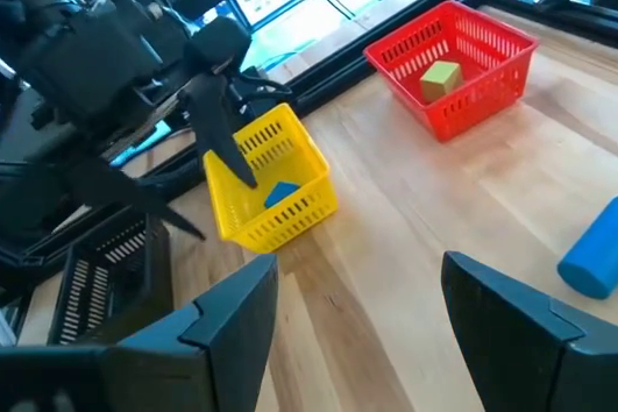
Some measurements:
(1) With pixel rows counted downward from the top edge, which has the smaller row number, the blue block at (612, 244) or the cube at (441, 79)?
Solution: The cube
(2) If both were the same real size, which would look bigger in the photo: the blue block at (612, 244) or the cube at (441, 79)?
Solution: The blue block
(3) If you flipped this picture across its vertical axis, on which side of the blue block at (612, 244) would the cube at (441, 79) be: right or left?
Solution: Right
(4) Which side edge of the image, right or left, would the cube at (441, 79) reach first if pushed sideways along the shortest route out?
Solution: Right
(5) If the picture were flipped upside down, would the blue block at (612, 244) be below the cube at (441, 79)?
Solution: No
